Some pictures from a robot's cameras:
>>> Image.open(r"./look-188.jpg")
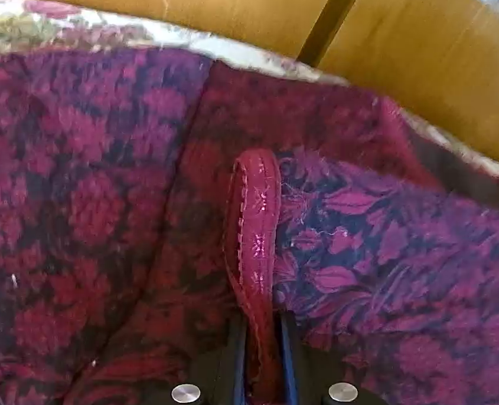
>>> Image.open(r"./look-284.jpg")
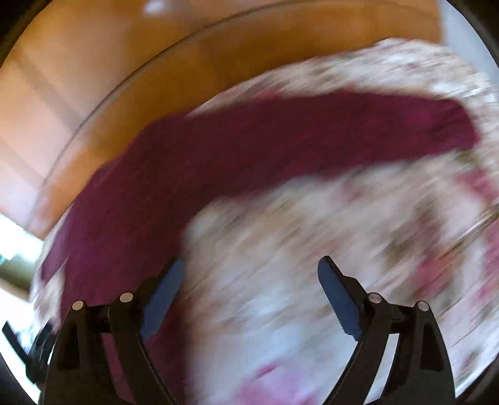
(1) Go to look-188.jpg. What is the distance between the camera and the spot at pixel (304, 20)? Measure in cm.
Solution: 27.4 centimetres
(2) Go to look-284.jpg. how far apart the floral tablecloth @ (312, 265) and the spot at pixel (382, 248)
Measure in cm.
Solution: 6.4 centimetres
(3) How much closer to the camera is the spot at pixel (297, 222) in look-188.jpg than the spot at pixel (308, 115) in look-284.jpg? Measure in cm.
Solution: 10.9 centimetres
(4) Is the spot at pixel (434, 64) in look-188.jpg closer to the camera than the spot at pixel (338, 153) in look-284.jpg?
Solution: no
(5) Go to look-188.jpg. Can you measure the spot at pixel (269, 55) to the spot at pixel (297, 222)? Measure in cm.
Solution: 20.5 centimetres
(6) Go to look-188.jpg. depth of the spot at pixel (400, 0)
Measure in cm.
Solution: 24.5 centimetres
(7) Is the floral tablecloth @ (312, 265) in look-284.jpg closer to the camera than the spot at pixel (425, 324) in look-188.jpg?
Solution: no
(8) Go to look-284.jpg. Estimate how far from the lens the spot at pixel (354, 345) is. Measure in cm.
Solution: 10.3 centimetres
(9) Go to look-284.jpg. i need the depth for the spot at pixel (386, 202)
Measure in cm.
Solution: 14.7 centimetres
